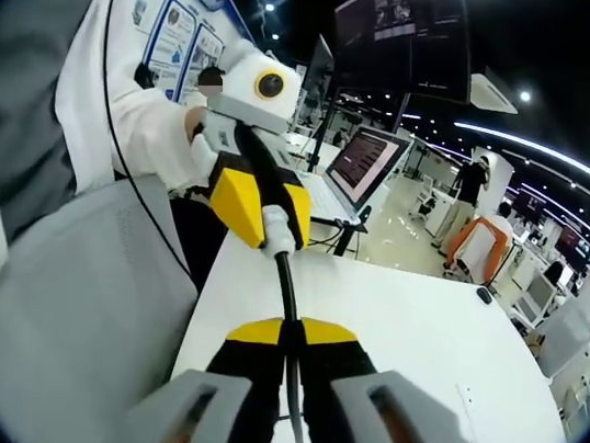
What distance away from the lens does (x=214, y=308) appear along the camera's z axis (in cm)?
38.6

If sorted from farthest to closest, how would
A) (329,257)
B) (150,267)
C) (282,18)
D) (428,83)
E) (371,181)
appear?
(282,18) > (329,257) > (371,181) > (428,83) > (150,267)

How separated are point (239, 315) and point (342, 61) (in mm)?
863

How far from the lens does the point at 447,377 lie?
0.348 meters

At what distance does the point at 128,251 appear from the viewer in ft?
0.795

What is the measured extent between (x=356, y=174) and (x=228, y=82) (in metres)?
0.527

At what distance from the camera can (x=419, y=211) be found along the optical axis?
4327mm

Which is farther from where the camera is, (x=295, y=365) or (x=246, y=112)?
(x=246, y=112)

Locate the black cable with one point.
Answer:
[285,287]

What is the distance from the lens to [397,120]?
22.91 inches

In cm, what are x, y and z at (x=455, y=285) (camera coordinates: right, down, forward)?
(65.6, 26.6, 75.6)

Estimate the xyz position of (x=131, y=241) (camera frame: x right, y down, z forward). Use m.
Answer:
(-0.214, 0.028, 0.247)

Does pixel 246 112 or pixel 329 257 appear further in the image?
pixel 329 257

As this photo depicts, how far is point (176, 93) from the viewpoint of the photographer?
6.591ft

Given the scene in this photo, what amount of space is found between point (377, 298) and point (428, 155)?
577.3 centimetres

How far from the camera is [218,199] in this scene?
13.1cm

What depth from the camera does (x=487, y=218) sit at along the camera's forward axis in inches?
78.77

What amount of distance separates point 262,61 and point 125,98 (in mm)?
209
